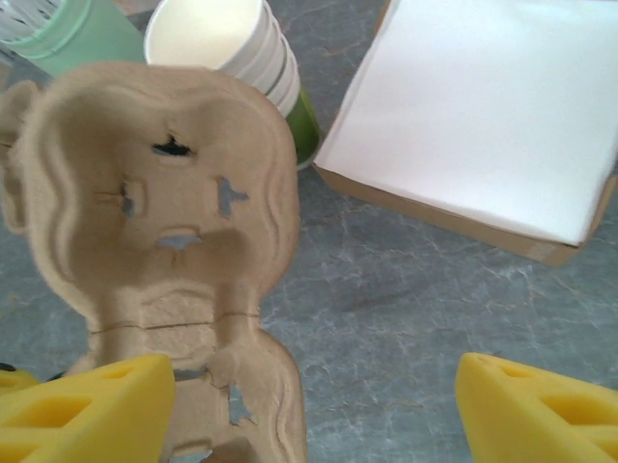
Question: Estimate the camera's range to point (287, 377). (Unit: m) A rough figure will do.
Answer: 0.17 metres.

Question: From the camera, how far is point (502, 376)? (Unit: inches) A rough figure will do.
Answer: 3 inches.

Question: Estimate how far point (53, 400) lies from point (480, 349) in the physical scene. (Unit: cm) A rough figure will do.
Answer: 29 centimetres.

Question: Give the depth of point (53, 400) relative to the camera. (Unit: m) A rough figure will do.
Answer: 0.07 metres.

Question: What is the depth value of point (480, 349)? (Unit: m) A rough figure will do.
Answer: 0.29 metres.

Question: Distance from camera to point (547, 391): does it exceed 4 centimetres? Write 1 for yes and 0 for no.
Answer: 1

